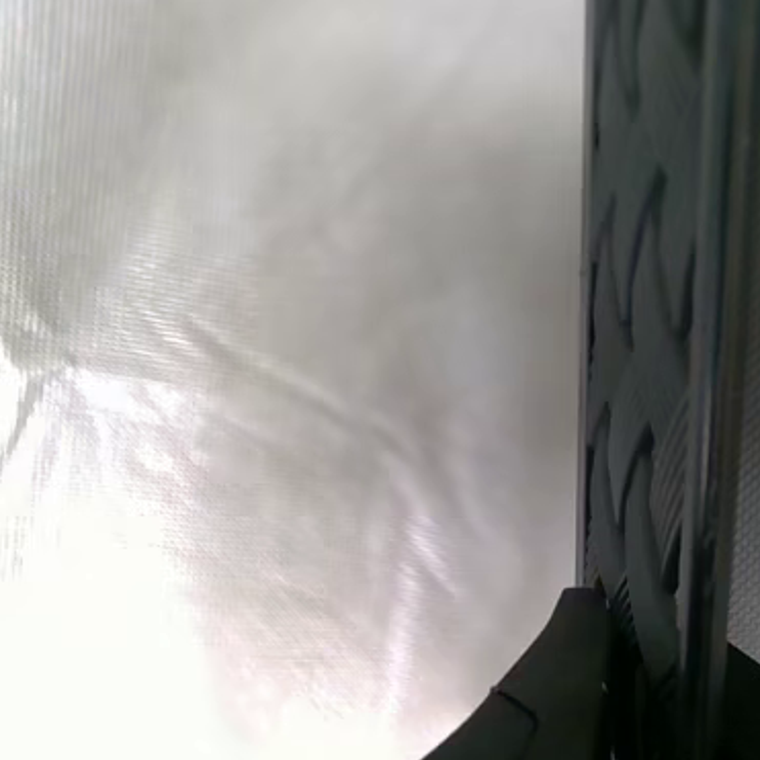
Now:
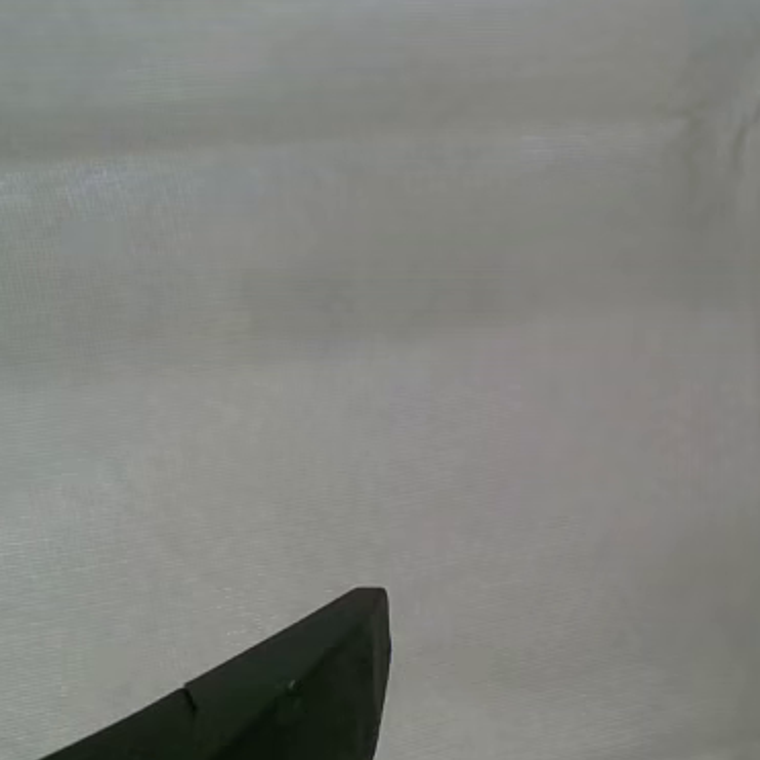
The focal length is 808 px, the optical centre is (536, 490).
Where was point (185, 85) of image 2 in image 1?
out of view
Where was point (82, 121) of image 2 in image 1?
out of view
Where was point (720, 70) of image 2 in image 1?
out of view
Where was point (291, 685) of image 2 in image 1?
on the gripper
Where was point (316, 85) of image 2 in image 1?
out of view
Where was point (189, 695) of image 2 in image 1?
on the gripper
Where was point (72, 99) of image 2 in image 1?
out of view
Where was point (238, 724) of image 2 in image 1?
on the gripper
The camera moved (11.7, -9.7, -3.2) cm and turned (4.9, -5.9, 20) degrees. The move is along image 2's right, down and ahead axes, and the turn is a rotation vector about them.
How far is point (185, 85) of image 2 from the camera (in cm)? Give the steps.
Same point in image 1: out of view, so can't triangulate
Depth by eye ≈ 20.5 cm
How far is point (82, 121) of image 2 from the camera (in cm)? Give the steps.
Same point in image 1: out of view, so can't triangulate
Depth by eye ≈ 20.1 cm
